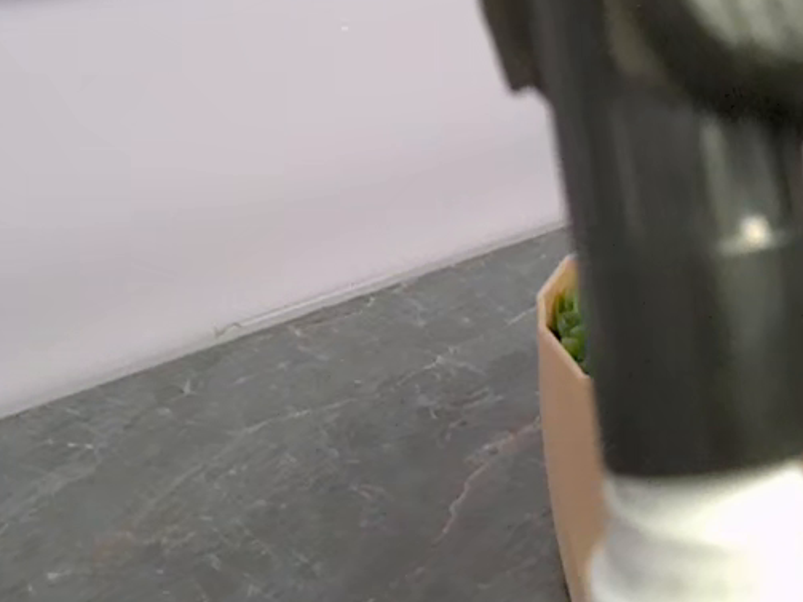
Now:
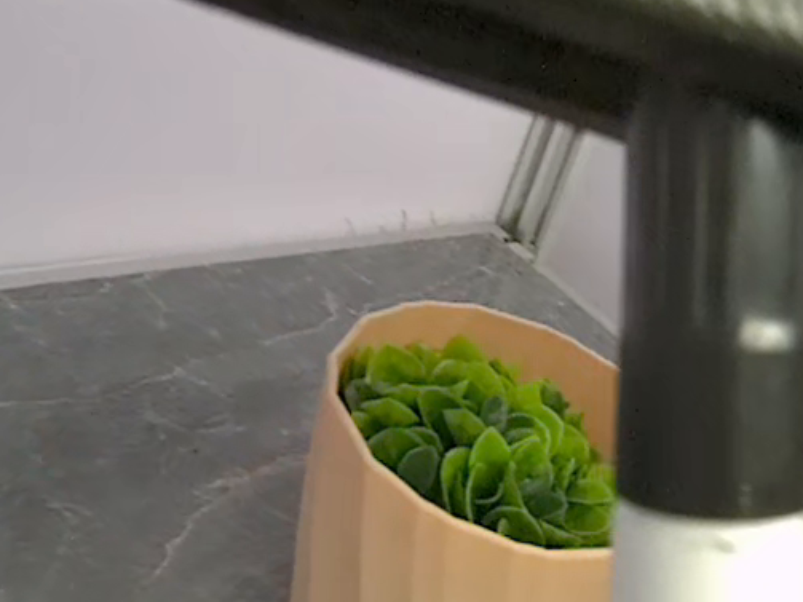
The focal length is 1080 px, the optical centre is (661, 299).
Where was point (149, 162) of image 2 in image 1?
[383, 182]
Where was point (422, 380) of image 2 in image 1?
hidden
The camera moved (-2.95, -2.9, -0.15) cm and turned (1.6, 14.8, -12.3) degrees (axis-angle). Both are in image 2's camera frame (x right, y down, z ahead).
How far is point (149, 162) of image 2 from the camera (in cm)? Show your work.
In image 1: (383, 182)
Lens distortion: small, but non-square pixels can throw off triangulation
Depth ≈ 58.3 cm
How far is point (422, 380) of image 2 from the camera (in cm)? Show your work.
In image 1: hidden, so can't triangulate
Depth ≈ 38.0 cm
